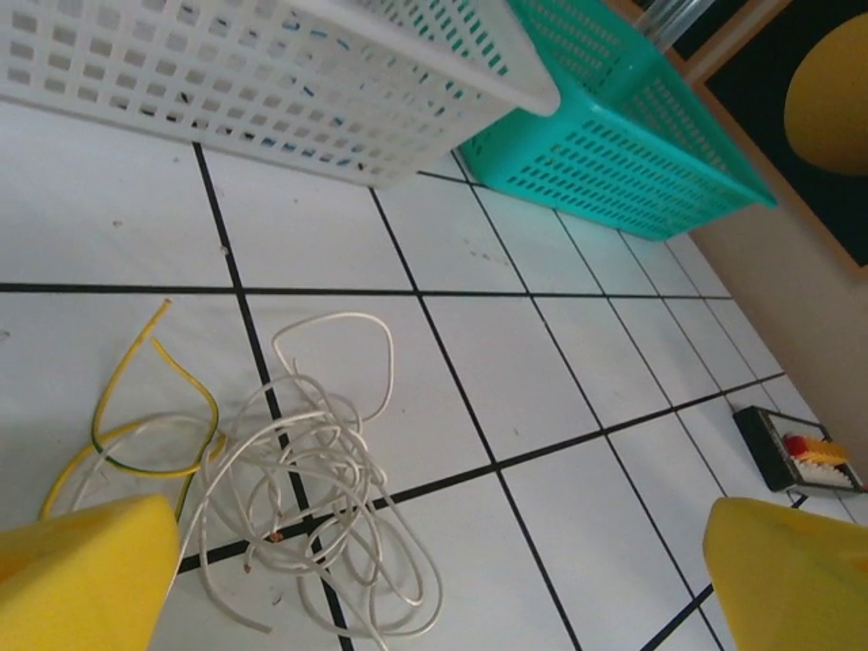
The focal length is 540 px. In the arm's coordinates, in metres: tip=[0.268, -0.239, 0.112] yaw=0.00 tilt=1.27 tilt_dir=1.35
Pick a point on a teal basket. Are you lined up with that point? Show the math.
Teal basket: pixel (638, 163)
Going straight down, the gripper lands at: (237, 636)
Error right in the image ≈ 0.191 m
Error up in the image ≈ 0.324 m
Image right, in the arm's axes = (cos(yaw), sin(yaw)) = (cos(0.00), sin(0.00)) = (1.000, 0.000)
Image up, in the arm's axes = (-sin(yaw), cos(yaw)) = (0.000, 1.000)
Move = error right · image right + error up · image up = 0.191 · (1.000, 0.000) + 0.324 · (0.000, 1.000) = (0.191, 0.324) m
Target = tip + move = (0.268, -0.239) + (0.191, 0.324) = (0.459, 0.085) m
Length of the move = √(0.191² + 0.324²) = 0.376 m
Lined up (within 0.02 m)? 0.376 ≥ 0.02, so no
